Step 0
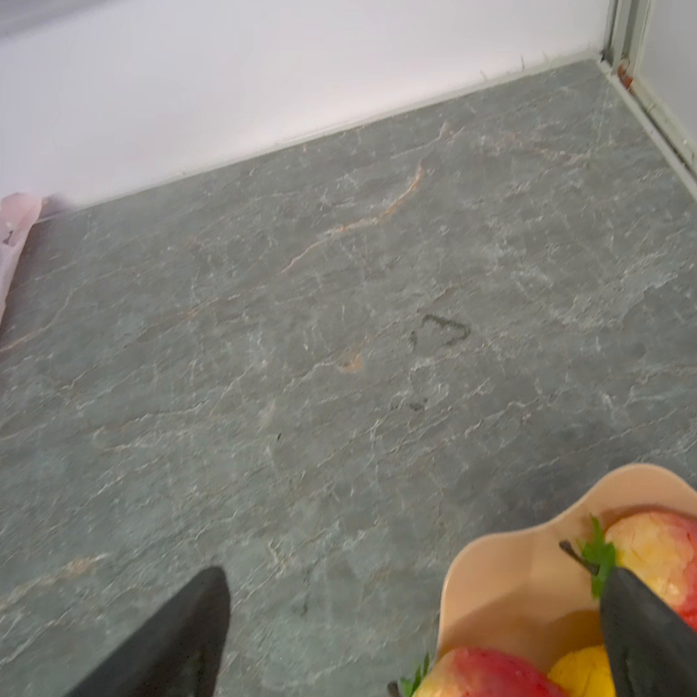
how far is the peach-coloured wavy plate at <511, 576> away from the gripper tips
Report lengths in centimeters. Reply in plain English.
About 15.1 cm from the peach-coloured wavy plate at <511, 576>.
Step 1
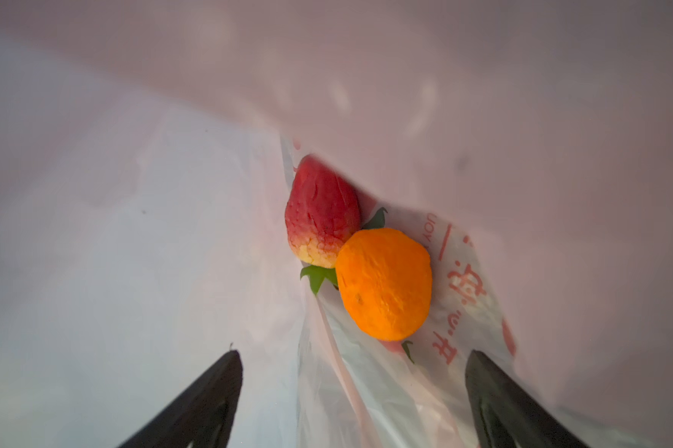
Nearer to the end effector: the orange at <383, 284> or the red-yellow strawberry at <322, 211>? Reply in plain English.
The closer one is the orange.
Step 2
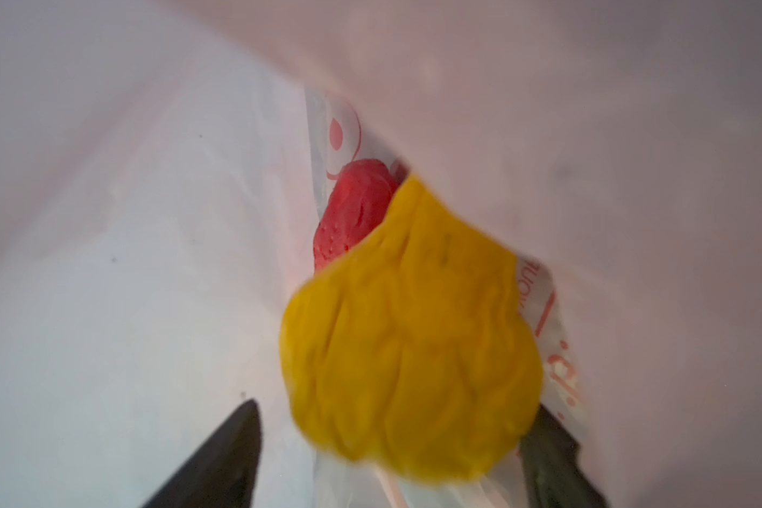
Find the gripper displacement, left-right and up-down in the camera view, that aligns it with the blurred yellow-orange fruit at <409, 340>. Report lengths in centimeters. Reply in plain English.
I'd say 0.6 cm to the right and 3.0 cm up.
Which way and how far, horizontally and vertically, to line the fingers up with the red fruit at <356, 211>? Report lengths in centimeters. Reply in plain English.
Go 1.3 cm to the left and 1.6 cm up.
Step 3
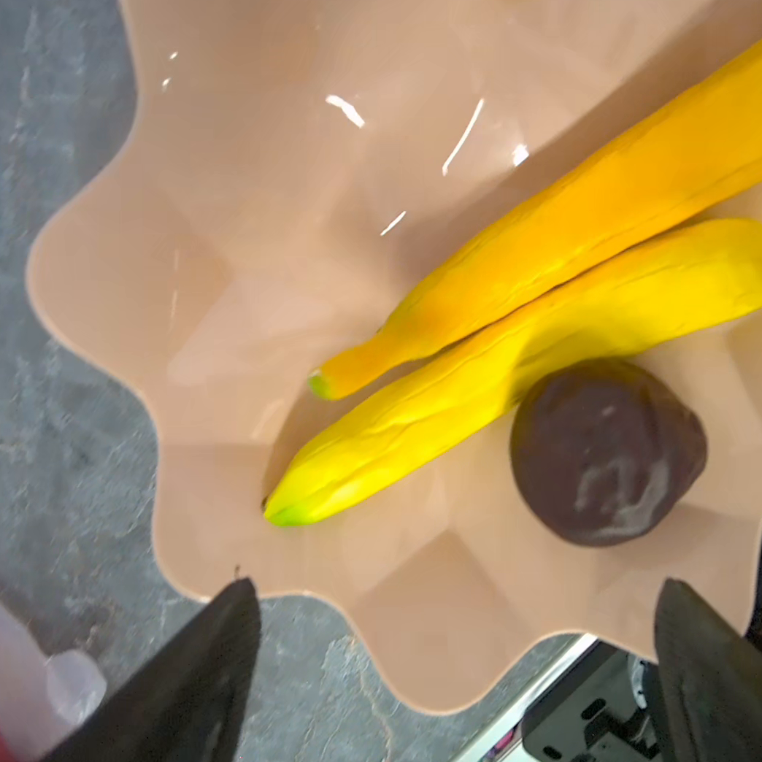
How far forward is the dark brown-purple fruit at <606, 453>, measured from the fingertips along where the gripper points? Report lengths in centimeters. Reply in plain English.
Around 5.4 cm to go.
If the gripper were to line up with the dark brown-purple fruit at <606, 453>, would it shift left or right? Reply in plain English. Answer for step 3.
That's right.
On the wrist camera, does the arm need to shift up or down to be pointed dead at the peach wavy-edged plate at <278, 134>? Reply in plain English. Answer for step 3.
Up, in the camera frame.
